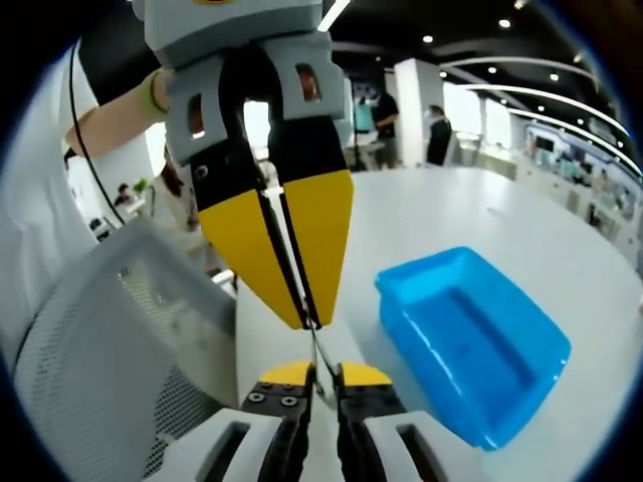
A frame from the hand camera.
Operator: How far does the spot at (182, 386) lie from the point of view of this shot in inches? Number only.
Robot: 5.6
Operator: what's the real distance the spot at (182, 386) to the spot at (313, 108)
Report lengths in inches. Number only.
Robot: 9.1
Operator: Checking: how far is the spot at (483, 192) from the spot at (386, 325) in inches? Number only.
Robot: 24.4
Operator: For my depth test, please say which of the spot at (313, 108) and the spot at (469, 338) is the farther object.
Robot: spot at (469, 338)
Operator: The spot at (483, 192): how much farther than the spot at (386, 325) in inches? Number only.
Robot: 13.0
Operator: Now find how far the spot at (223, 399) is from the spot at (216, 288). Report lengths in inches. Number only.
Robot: 5.2
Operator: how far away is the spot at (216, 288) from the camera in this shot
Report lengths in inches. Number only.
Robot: 9.3
